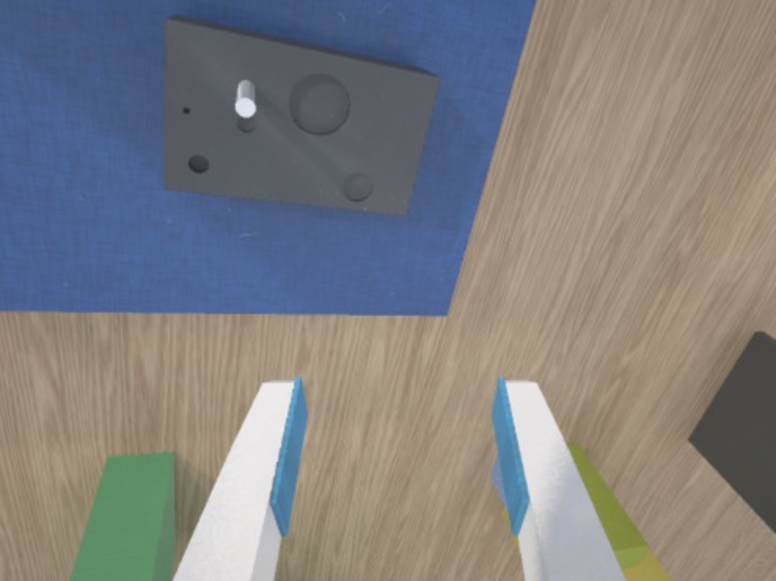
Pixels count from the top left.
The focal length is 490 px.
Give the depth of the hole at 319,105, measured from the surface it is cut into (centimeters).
0.5 cm
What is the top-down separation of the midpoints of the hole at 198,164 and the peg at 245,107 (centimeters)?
5.7 cm
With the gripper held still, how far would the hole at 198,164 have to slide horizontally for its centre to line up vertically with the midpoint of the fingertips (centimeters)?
7.1 cm
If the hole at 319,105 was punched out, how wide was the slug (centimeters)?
3.8 cm
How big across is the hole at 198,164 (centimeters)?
1.2 cm
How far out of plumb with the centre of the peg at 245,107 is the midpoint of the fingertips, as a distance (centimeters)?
4.0 cm
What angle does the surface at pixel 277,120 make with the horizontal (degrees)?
0 degrees
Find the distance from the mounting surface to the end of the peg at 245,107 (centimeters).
5.1 cm
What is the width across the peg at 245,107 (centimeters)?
1.0 cm
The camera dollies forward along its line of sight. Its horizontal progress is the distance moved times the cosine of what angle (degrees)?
54 degrees
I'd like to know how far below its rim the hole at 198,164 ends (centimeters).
0.7 cm
